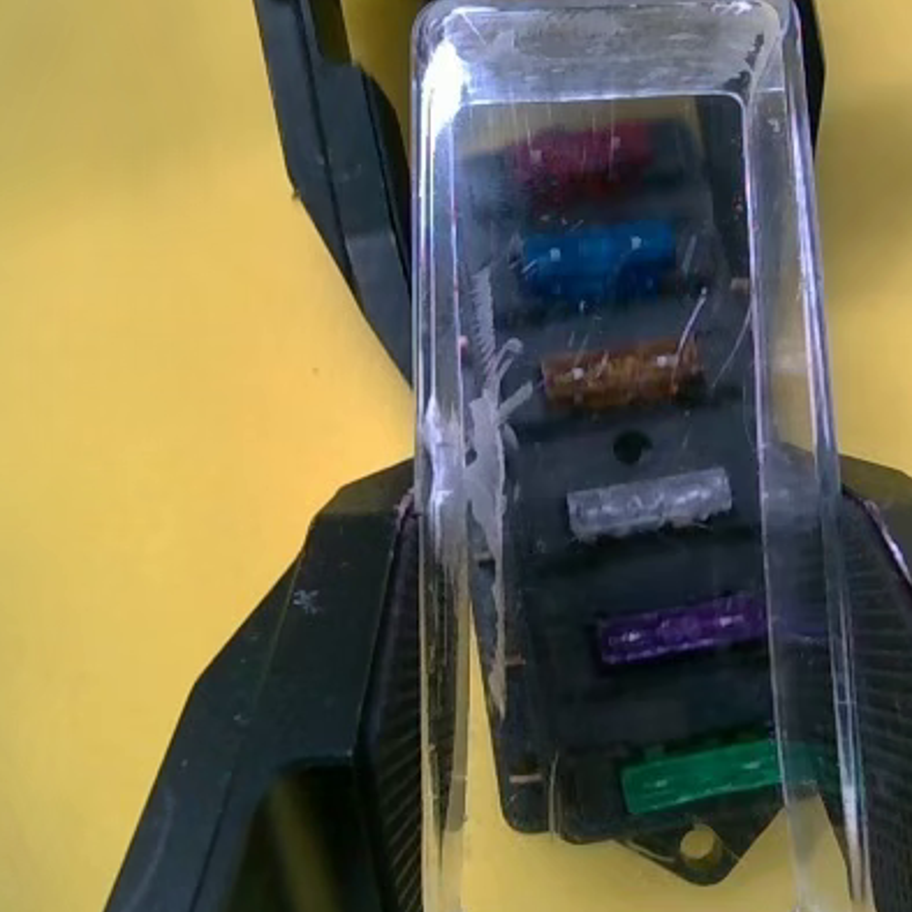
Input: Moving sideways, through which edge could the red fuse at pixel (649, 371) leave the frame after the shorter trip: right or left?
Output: Right
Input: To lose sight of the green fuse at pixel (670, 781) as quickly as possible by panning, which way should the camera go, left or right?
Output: Left
